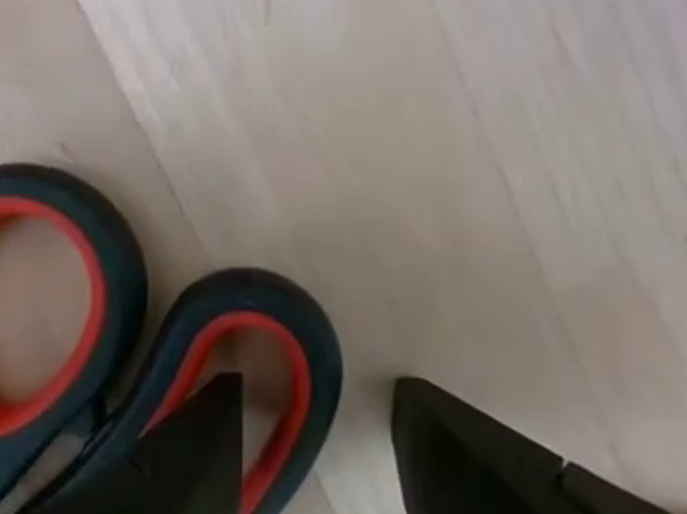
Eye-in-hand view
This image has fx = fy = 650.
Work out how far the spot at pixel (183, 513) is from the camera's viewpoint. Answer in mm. ~59 mm
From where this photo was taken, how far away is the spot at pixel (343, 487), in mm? ~107 mm
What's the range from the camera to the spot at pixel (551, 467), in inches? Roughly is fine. ~3 in
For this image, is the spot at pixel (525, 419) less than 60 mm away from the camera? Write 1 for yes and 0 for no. 0
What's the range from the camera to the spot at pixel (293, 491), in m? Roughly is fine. ~0.10 m
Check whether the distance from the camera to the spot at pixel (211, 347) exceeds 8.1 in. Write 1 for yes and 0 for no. 0
